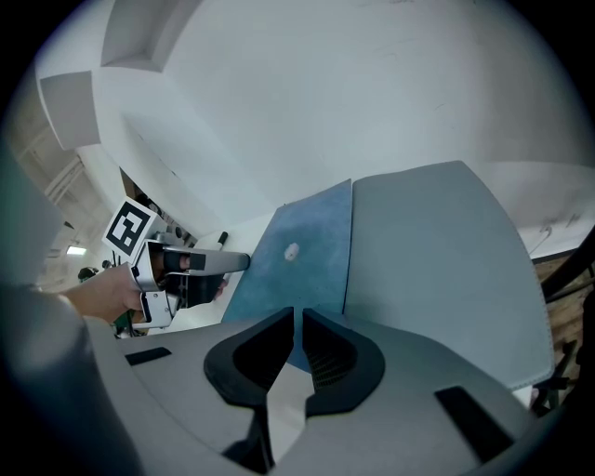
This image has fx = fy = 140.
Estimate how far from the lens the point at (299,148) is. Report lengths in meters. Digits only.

0.174

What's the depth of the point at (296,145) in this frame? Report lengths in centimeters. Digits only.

17.2

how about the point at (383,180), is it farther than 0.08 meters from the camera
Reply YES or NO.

YES.

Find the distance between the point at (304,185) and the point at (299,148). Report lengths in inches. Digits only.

2.4

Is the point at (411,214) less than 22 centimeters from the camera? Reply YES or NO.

YES.

